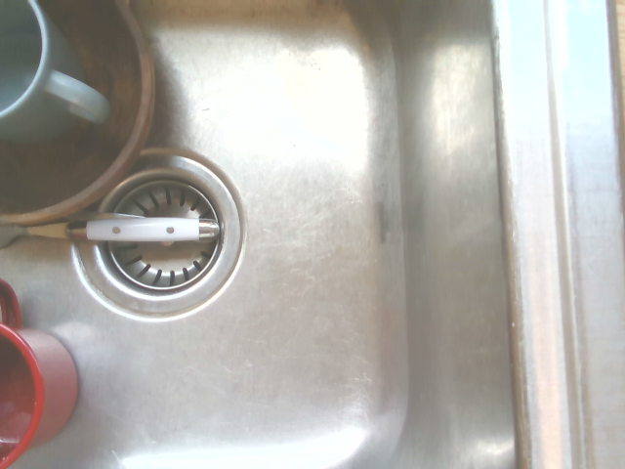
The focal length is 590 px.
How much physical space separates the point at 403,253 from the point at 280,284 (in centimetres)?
8.6

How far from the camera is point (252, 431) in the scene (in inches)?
15.47

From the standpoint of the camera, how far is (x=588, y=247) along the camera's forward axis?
0.682 feet

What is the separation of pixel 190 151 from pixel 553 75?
0.855 ft

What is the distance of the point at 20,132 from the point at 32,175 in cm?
3.7

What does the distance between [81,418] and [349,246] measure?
21.0cm

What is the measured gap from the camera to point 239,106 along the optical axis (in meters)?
0.411

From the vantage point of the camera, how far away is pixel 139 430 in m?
0.392

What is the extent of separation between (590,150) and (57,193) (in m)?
0.326

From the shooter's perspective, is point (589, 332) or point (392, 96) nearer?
point (589, 332)

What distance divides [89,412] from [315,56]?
28.4 cm

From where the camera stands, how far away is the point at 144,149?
411 mm

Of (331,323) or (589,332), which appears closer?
(589,332)

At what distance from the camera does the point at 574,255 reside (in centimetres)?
20.7

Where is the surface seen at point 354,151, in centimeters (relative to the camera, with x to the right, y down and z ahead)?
(2.8, -5.4, 41.1)

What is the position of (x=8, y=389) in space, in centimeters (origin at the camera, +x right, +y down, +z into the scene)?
(-19.5, 10.2, 38.1)

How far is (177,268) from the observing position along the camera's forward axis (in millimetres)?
410

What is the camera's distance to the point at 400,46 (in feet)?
1.259

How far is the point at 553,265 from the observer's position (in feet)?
0.681

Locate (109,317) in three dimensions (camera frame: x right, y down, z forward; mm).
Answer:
(-136, 59, 399)
